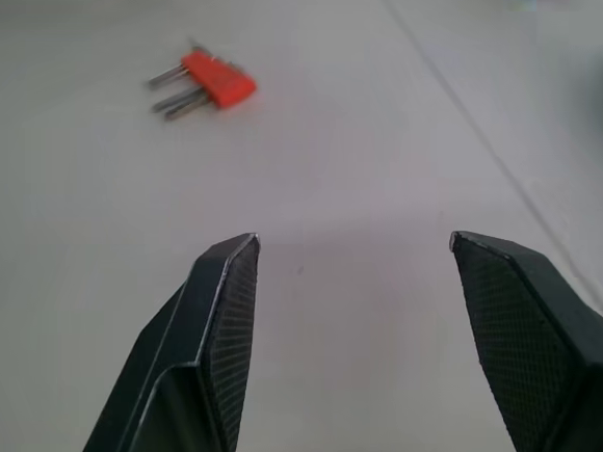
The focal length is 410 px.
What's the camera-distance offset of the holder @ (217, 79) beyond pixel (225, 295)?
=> Roughly 206 millimeters
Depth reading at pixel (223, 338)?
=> Roughly 67 millimeters
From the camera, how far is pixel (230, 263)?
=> Roughly 76 millimeters
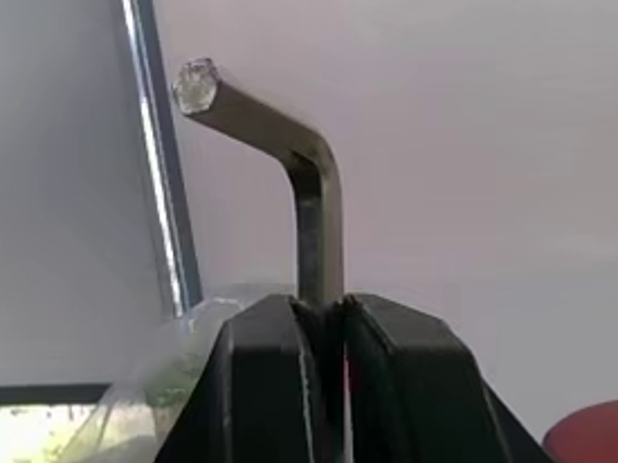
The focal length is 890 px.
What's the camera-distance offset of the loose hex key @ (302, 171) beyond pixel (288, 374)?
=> Roughly 28 millimeters
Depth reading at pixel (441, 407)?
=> Roughly 71 millimeters
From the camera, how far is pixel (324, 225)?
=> Roughly 102 millimeters
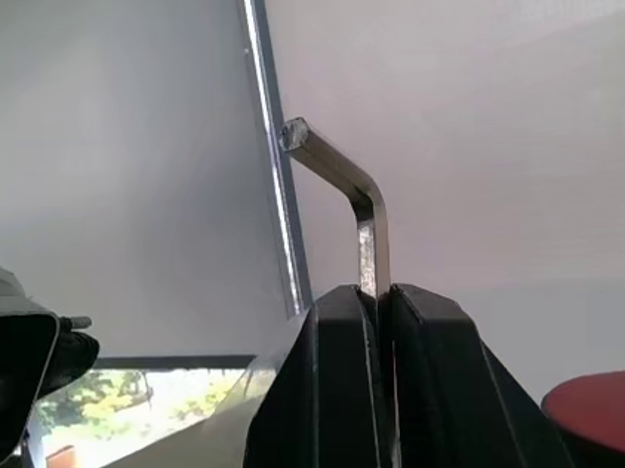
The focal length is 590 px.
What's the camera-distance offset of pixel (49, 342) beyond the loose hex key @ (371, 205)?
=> Roughly 33 millimeters
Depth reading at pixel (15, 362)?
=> Roughly 125 millimeters
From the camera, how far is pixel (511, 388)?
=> Roughly 67 millimeters
